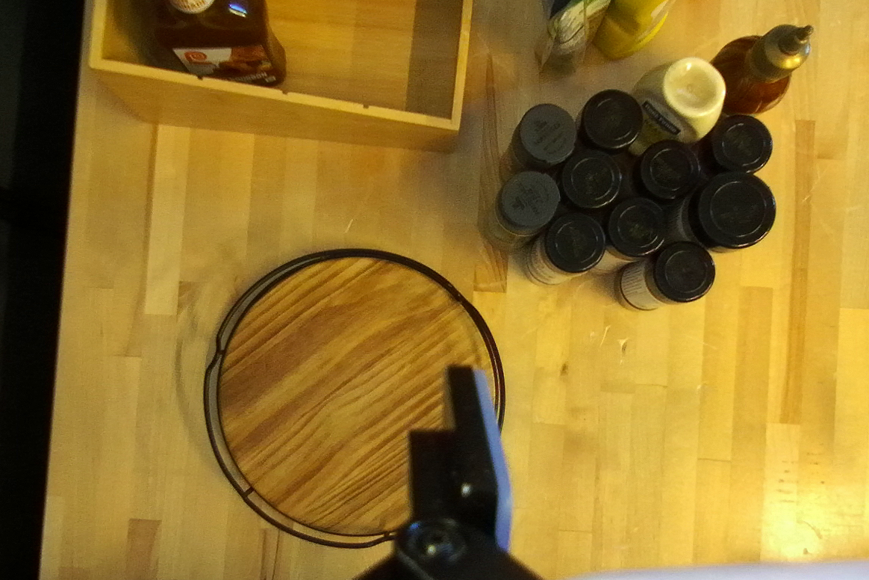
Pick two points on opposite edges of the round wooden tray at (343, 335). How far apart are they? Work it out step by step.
Actual size ~ 24.4 cm
Edge pixels: (242, 496), (443, 279)
Apparent size = sqrt((443 - 242)**2 + (496 - 279)**2) = 296 px
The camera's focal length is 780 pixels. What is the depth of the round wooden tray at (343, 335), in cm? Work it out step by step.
Depth = focal length * actual size / apparent size = 780 * 24.4 / 296 = 64.3 cm
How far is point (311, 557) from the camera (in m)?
0.667
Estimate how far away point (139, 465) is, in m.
0.674
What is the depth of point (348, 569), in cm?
66.6
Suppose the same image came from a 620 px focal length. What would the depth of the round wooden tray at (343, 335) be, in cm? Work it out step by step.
Depth = focal length * actual size / apparent size = 620 * 24.4 / 296 = 51.1 cm
